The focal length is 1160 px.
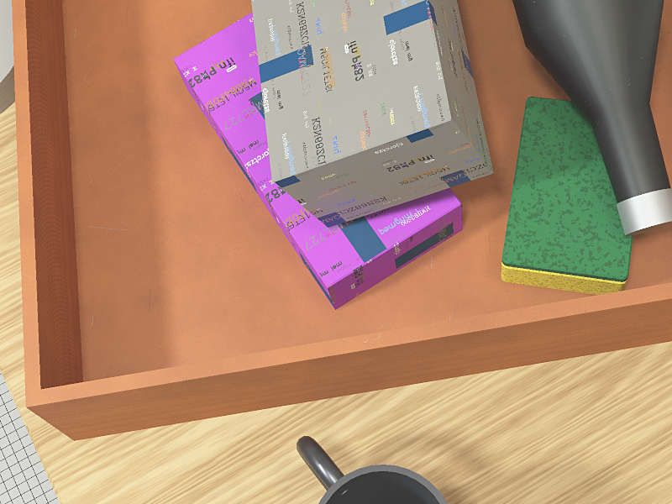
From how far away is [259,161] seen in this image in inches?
25.71

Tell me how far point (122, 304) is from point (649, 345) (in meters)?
0.298

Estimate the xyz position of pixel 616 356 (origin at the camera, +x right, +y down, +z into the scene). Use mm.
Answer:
(153, 57, 629)

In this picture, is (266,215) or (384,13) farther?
(266,215)

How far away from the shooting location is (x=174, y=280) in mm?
672

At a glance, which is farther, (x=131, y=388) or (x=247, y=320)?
(x=247, y=320)

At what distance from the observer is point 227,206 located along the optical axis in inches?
27.03

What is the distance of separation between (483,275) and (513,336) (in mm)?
77

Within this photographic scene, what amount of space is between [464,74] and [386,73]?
0.055m

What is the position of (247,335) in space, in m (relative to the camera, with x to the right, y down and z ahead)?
(-0.050, 0.047, 0.654)

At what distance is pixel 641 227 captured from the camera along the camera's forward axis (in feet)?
1.953

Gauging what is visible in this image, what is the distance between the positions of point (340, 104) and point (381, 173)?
40mm

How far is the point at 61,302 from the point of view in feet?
2.100

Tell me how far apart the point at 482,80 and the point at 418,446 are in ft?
0.743

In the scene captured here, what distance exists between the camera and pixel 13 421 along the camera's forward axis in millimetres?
1480

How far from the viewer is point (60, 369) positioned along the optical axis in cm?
61.8

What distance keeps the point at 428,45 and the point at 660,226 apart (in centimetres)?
16.0

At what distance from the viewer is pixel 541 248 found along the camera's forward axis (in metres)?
0.621

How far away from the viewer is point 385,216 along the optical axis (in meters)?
0.631

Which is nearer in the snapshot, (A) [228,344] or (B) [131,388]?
(B) [131,388]

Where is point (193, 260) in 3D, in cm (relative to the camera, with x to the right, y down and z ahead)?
(-8.3, 0.5, 67.6)
